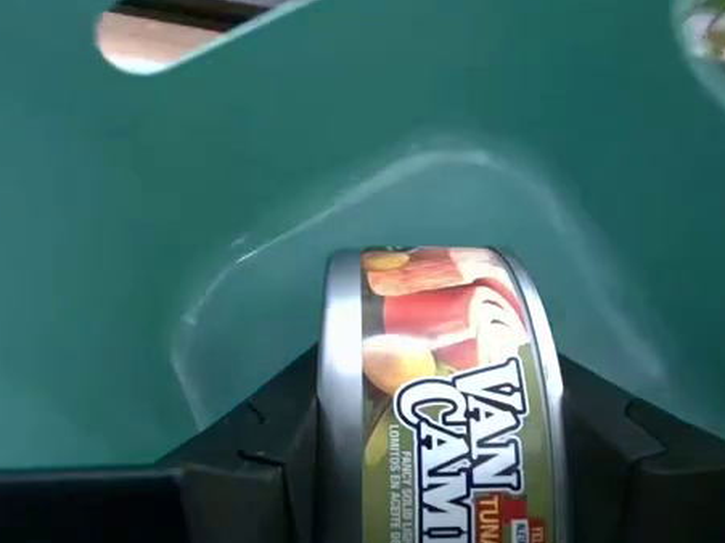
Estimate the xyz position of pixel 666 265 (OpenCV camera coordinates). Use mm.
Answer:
(88, -2, 149)

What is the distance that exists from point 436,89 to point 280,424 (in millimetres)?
134

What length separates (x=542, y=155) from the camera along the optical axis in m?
0.179

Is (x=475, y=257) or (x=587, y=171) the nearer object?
(x=475, y=257)

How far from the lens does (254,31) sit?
0.414 feet

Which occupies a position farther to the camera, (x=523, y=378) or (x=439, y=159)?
(x=439, y=159)

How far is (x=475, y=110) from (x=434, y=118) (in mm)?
14

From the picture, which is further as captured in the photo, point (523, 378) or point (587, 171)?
point (587, 171)

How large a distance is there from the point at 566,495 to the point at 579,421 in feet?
0.039

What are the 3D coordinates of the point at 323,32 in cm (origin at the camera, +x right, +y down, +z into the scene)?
(-1.0, -6.1, 13.5)

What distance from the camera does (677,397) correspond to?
0.523 feet

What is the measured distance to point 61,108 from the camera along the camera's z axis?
11.8cm

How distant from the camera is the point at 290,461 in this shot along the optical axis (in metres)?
0.061

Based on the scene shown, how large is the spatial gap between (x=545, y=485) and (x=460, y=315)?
27 mm

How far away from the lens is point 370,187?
0.641 ft

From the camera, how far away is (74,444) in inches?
4.98

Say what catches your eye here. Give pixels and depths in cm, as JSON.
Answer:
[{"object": "labelled side wall", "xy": [434, 331], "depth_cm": 7.8}, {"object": "tuna can", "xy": [442, 407], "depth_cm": 7.2}]

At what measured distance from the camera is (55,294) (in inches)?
5.35
